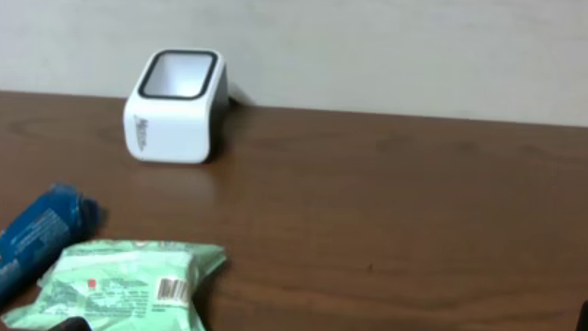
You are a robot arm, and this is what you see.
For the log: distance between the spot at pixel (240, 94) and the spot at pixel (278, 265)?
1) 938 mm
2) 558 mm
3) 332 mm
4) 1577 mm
3
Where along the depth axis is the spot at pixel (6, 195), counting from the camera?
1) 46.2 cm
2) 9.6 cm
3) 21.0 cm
1
